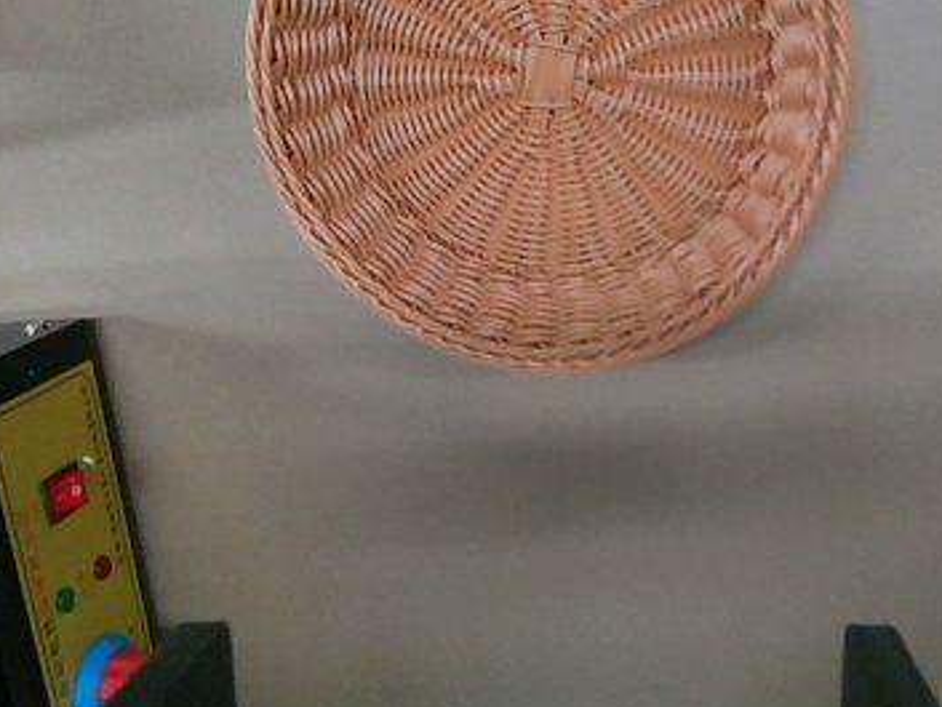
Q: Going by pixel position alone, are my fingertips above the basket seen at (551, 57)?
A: No.
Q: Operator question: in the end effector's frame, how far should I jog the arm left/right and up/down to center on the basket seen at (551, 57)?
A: You'd move 23 millimeters to the left and 119 millimeters up.
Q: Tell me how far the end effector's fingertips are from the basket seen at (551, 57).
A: 411 millimeters, roughly.
